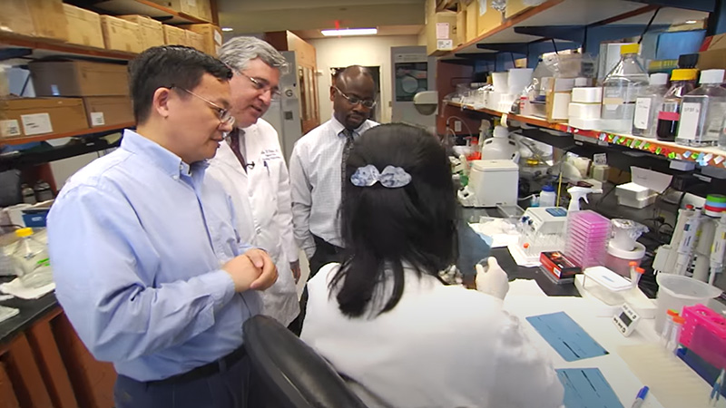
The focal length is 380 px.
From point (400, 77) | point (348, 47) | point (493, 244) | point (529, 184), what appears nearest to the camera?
point (493, 244)

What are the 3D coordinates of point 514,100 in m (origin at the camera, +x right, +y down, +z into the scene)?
(0.88, -0.61, 2.21)

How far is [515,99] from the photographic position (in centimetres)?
219

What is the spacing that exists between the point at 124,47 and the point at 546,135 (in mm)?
2886

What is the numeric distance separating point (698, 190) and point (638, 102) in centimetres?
77

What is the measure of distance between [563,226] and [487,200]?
2.23 ft

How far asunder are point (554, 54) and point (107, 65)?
2733 millimetres

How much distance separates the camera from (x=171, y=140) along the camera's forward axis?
94 centimetres

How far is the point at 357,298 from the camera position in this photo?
724 mm

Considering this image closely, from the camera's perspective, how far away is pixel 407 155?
75cm

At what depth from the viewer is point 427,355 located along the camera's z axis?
0.65m

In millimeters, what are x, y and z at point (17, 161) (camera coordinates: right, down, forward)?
(-2032, -248, 2221)

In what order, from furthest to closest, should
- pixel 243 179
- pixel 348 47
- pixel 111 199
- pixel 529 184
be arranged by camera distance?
1. pixel 348 47
2. pixel 529 184
3. pixel 243 179
4. pixel 111 199

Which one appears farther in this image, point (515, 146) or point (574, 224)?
point (515, 146)

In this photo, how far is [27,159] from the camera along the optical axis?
228 centimetres

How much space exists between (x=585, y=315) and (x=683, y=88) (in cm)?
73

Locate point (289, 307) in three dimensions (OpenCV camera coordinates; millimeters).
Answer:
(-326, 458, 1662)

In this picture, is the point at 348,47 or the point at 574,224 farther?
the point at 348,47

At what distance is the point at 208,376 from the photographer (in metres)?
1.01

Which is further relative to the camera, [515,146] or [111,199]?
[515,146]

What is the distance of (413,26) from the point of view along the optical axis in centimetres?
629

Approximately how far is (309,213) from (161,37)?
6.81 feet

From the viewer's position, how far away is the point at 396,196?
73 cm
